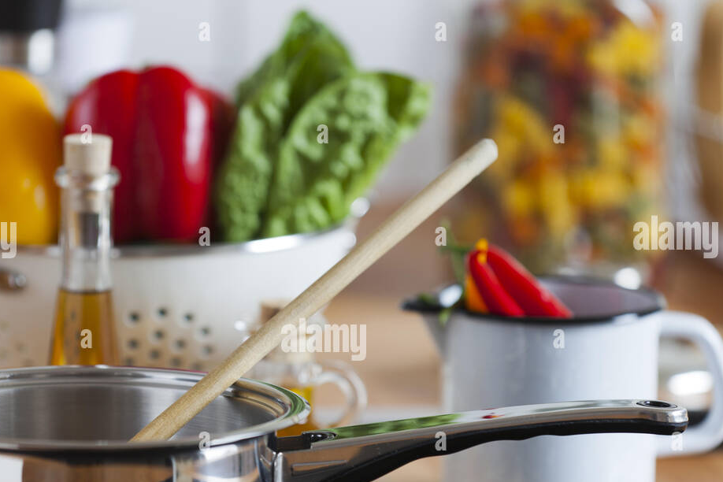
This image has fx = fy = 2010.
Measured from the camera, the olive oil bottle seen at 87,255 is 39.9 inches away.
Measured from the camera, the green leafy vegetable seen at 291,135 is 43.3 inches away.
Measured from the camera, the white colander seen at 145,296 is 42.2 inches away.
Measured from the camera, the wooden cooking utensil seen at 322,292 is 34.1 inches away.
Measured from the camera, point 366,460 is 33.8 inches away.
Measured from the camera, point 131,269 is 42.1 inches away.
